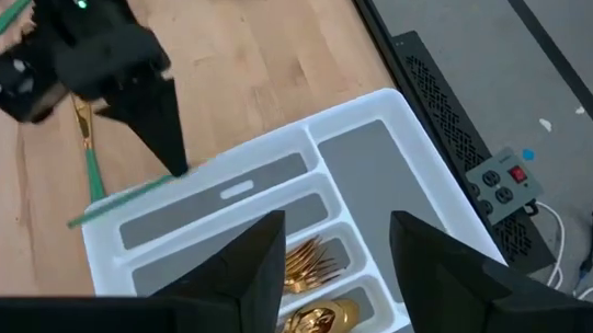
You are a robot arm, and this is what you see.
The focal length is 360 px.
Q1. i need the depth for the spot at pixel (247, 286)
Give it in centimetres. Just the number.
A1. 6.4

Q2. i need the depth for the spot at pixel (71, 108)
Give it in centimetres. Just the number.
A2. 47.9

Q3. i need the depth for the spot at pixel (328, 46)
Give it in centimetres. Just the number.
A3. 50.9

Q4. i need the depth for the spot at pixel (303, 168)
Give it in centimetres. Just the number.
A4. 43.7

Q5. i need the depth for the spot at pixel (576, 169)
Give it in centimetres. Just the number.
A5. 133.5

